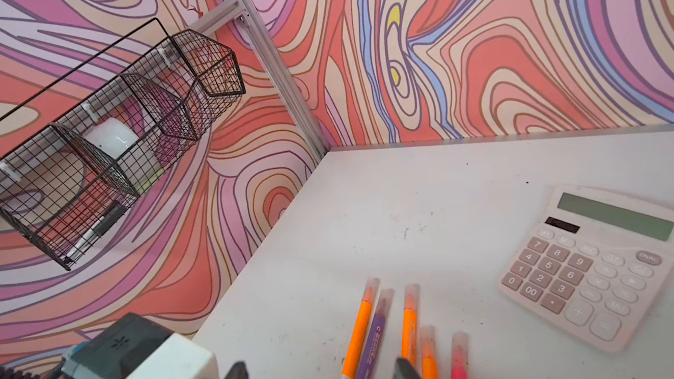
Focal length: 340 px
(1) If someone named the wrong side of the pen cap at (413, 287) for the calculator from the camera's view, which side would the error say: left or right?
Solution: Left
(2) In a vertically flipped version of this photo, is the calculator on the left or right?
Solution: Right
